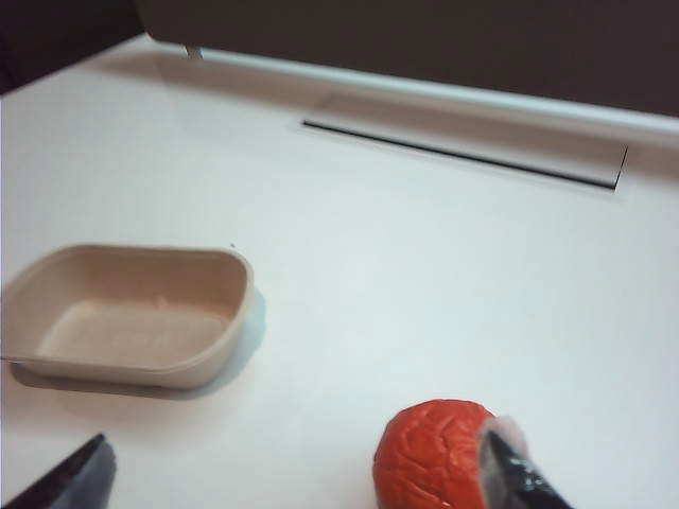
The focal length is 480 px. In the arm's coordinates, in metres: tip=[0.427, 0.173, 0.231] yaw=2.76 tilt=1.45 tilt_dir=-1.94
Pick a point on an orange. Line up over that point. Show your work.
Orange: at (435, 456)
Going straight down, the gripper lands: below the image
Offset right in the image ≈ 0.038 m
Offset up in the image ≈ 0.064 m
Image right, in the arm's axes = (cos(yaw), sin(yaw)) = (cos(2.76), sin(2.76)) = (-0.928, 0.372)
Image up, in the arm's axes = (-sin(yaw), cos(yaw)) = (-0.372, -0.928)
Move = offset right × image right + offset up × image up = 0.038 × (-0.928, 0.372) + 0.064 × (-0.372, -0.928) = (-0.059, -0.045) m
Target = tip + move = (0.427, 0.173) + (-0.059, -0.045) = (0.368, 0.128) m
Length of the move = √((-0.059)² + (-0.045)²) = 0.074 m
Lined up already (within 0.02 m)? 0.074 ≥ 0.02, so no
